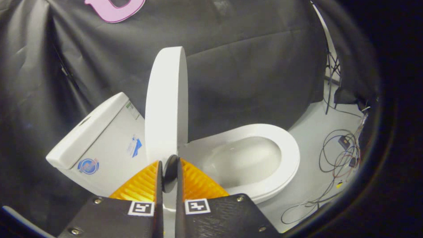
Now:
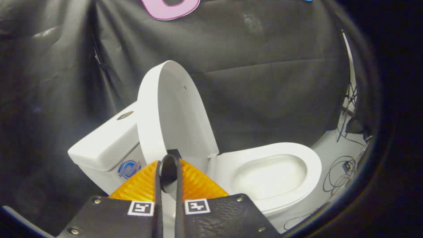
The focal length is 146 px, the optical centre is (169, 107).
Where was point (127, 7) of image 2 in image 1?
[82, 15]
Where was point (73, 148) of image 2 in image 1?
[49, 154]
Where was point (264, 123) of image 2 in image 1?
[235, 104]
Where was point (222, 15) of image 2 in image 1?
[170, 6]
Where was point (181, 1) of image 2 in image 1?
[128, 0]
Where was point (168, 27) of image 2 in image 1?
[121, 28]
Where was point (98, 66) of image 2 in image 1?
[65, 78]
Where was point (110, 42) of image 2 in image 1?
[71, 54]
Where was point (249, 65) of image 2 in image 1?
[205, 50]
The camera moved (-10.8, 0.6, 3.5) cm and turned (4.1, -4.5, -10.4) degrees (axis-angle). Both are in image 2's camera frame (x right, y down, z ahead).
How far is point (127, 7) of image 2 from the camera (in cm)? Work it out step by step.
Match in image 1: (82, 15)
Lens distortion: too large to triangulate
Depth ≈ 61.3 cm
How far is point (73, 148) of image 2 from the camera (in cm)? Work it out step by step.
Match in image 1: (49, 154)
Lens distortion: too large to triangulate
Depth ≈ 21.7 cm
